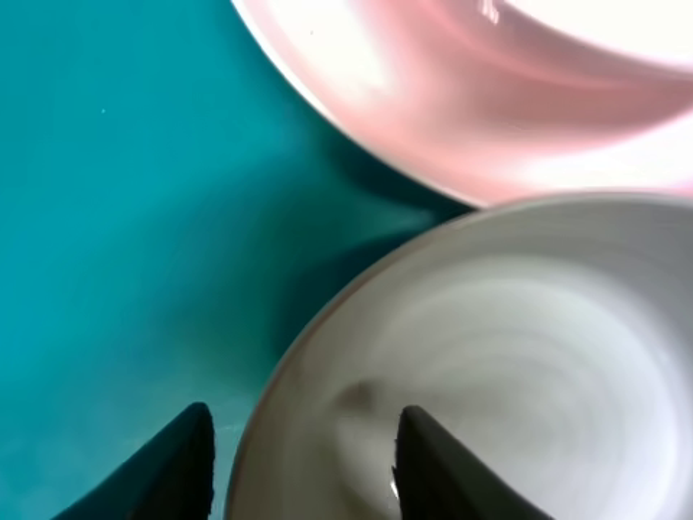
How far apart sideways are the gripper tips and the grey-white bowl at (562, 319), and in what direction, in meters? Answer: From here, 0.062 meters to the right.
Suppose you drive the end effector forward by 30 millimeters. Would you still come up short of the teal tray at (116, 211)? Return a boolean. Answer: true
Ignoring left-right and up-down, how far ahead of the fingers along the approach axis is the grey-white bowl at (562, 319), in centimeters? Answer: 2.4 centimeters from the fingertips.
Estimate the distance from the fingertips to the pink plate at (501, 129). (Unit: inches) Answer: 3.2 inches, roughly.
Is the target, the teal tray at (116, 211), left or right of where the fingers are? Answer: Left for the teal tray at (116, 211).
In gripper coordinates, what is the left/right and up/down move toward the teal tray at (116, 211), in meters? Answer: The gripper should go 0.051 meters to the left and 0.030 meters up.
